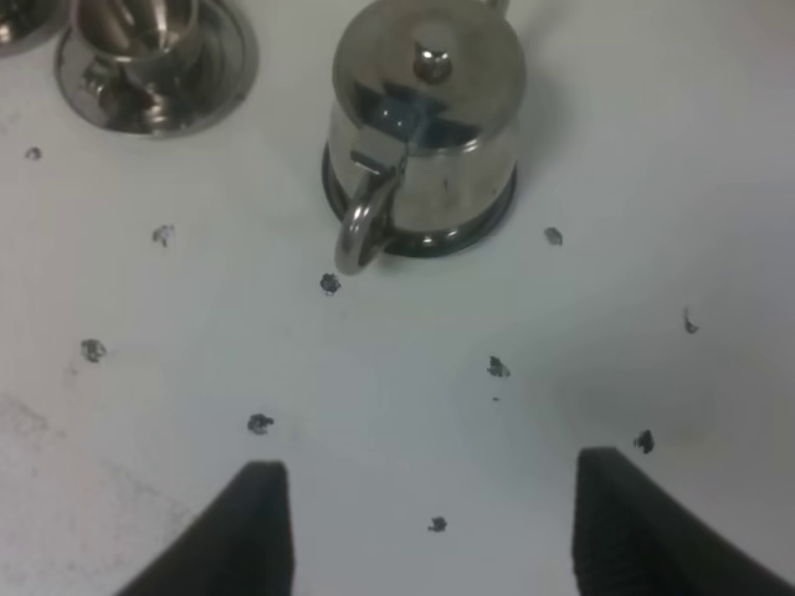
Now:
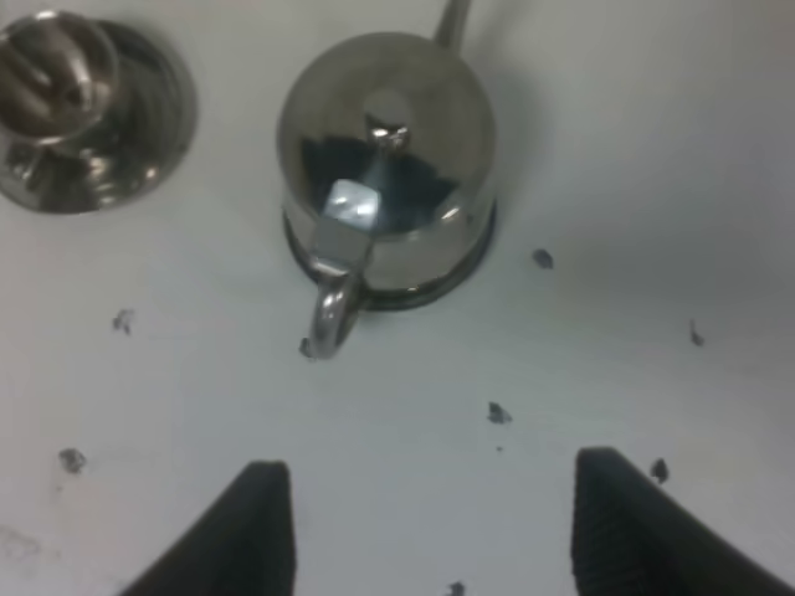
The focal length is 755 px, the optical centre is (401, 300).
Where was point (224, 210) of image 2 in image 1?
[269, 154]
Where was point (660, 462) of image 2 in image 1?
[646, 433]
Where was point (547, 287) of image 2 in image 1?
[554, 260]
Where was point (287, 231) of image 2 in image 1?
[324, 173]
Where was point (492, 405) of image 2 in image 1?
[493, 359]
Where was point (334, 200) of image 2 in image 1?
[378, 114]
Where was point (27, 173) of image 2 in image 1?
[101, 88]
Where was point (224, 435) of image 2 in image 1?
[237, 349]
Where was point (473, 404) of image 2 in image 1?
[473, 354]
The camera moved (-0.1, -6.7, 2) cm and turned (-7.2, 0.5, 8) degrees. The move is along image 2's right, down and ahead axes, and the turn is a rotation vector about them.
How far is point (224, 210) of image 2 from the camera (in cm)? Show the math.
In image 1: (269, 154)
Lens distortion: small
With the camera's turn undone = (269, 154) rotated by (7.2, -0.5, -8) degrees = (231, 74)
Parallax in y = 74 − 210 = -136 px
Pixels from centre = 74 − 300 = -226 px
Depth = (focal length × move down − pixels from centre × move ahead) / parallax = (755 × (-6.7) − (-226) × 2) / (-136) = (-5058.5 − (-452)) / (-136) = -4606.5 / (-136) = 33.9 cm
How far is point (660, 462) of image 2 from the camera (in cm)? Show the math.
In image 1: (646, 433)
Lens distortion: small
With the camera's turn undone = (646, 433) rotated by (7.2, -0.5, -8) degrees = (645, 303)
Parallax in y = 303 − 462 = -159 px
Pixels from centre = 303 − 300 = 3 px
Depth = (focal length × move down − pixels from centre × move ahead) / parallax = (755 × (-6.7) − 3 × 2) / (-159) = (-5058.5 − 6) / (-159) = -5064.5 / (-159) = 31.9 cm
